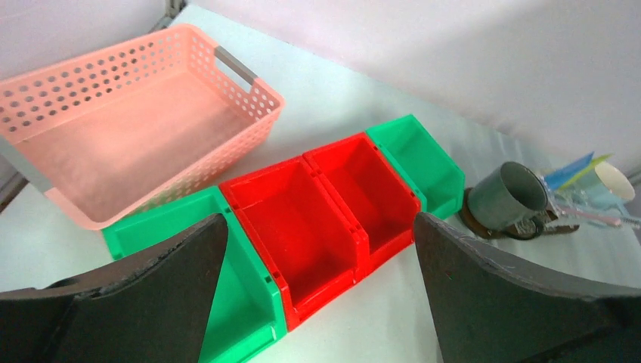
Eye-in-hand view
The spot at (x=440, y=318) closer than the spot at (x=264, y=211)? Answer in JSON.
Answer:
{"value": true}
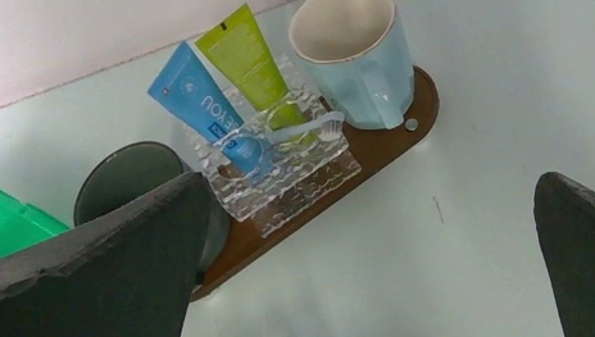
The spot at (x=99, y=81) closer than the spot at (x=530, y=146)? Answer in JSON.
Answer:
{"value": false}
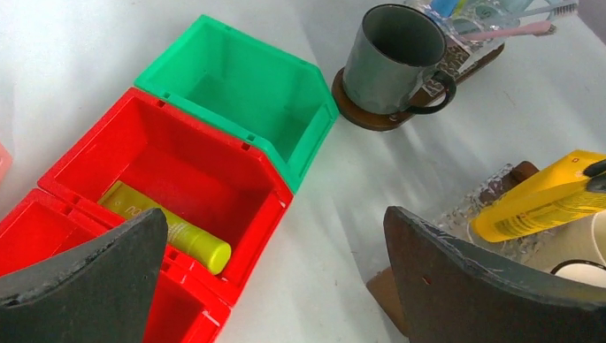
The spot at (x=472, y=197) closer than the spot at (x=95, y=8)? Answer in JSON.
Answer:
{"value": true}
